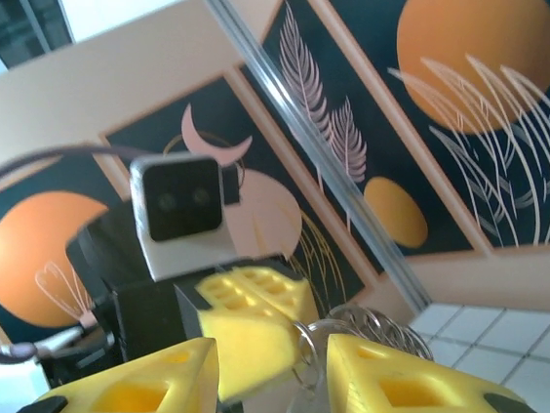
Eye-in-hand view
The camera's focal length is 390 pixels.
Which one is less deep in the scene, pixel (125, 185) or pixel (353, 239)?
Pixel (125, 185).
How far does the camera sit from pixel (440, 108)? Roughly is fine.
618 millimetres.
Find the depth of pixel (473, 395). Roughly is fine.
63 millimetres.
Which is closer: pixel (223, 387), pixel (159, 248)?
Pixel (223, 387).
